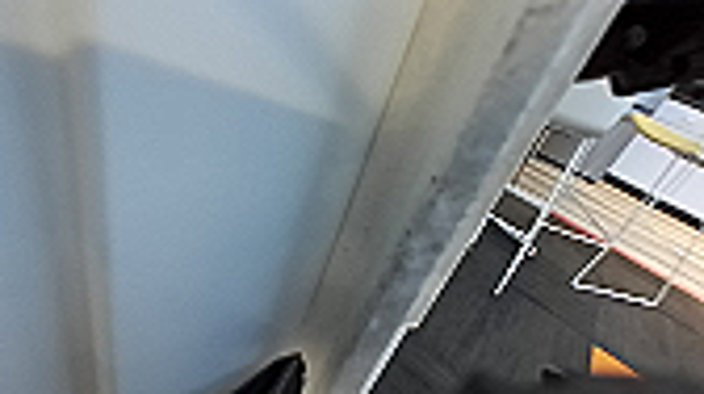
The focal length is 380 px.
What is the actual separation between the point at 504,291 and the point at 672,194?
261.9 centimetres

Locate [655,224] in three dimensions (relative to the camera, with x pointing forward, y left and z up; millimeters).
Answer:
(2932, -2427, -135)

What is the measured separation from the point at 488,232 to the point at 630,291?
844 millimetres

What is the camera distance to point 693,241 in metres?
2.890

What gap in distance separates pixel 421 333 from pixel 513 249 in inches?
37.65

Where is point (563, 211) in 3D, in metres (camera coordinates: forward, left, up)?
(2.616, -1.514, -0.032)

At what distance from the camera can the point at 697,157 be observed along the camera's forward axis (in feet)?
5.201

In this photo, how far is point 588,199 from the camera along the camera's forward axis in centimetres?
294.5

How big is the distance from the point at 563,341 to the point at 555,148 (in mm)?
2092

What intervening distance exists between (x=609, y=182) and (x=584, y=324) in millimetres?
2290

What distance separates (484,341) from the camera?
1.449 metres

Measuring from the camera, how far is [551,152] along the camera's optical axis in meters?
3.188

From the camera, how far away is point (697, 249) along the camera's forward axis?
9.140 feet

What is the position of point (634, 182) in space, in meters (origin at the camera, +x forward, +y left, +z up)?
(3.293, -2.539, 0.218)

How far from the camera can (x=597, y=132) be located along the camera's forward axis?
4.342ft

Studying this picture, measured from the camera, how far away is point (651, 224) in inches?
114.56

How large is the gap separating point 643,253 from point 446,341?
1.920 metres

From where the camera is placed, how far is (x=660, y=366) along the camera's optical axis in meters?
1.593
